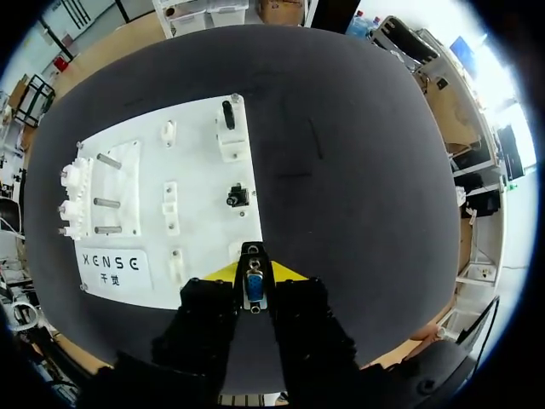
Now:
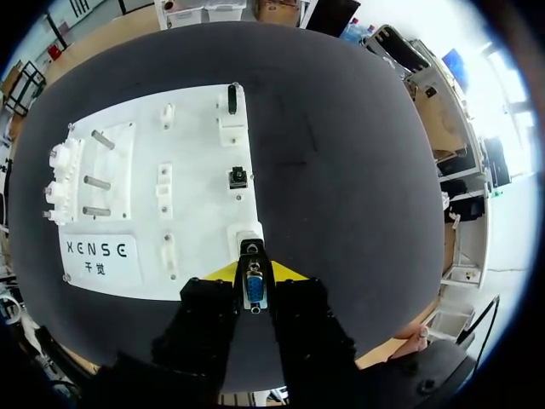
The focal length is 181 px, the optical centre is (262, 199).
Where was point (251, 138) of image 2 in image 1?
[254, 150]
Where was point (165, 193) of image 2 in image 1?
[171, 211]
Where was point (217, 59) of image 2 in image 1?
[216, 68]
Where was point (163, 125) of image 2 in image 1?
[165, 143]
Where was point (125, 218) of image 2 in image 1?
[135, 234]
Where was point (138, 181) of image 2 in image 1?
[145, 199]
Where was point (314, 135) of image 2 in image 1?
[320, 143]
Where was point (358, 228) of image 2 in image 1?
[367, 238]
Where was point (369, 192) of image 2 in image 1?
[379, 200]
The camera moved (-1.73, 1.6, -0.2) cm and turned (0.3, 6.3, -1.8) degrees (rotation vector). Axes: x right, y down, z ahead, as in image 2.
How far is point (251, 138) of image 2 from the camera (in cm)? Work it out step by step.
In image 1: (254, 150)
Lens distortion: small
Corrected for the turn = (254, 150) rotated by (-0.3, -6.3, 1.8) degrees = (235, 150)
Parallax in x = 235 − 251 = -16 px
Pixels from centre = 235 − 262 = -27 px
Depth = (focal length × move right − pixels from centre × move ahead) / parallax = (181 × (-1.73) − (-27) × (-0.2)) / (-16) = (-313.13 − 5.4) / (-16) = -318.53 / (-16) = 19.9 cm
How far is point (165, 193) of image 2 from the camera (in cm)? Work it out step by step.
In image 1: (171, 211)
Lens distortion: too large to triangulate
Depth by eye ≈ 16.6 cm
